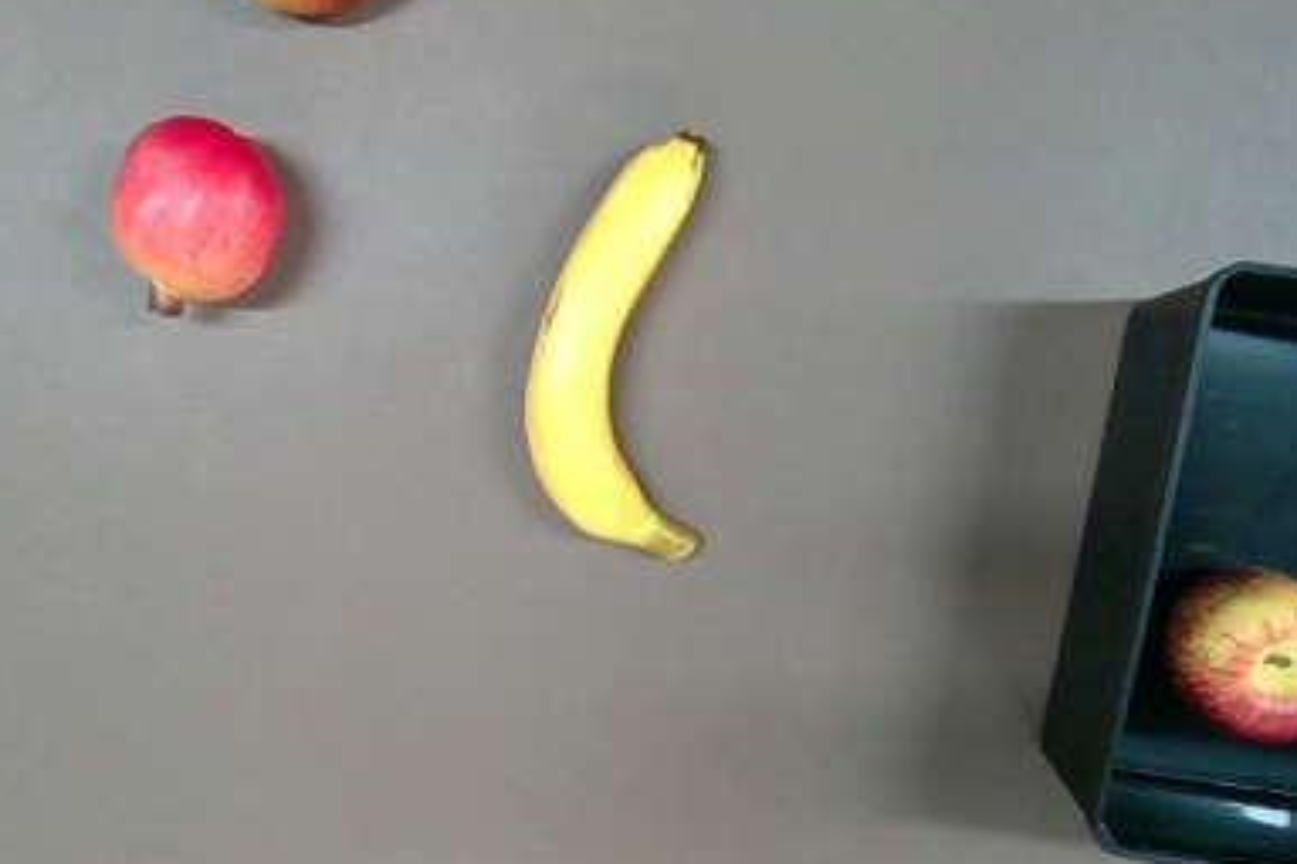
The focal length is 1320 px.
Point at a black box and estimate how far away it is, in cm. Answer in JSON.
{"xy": [1115, 553], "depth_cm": 56.3}
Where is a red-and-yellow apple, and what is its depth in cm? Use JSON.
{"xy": [1261, 655], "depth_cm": 55.3}
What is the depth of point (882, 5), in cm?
58.8
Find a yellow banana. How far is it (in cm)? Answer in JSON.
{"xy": [597, 350], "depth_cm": 58.7}
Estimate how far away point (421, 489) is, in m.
0.641
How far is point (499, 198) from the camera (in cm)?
61.6
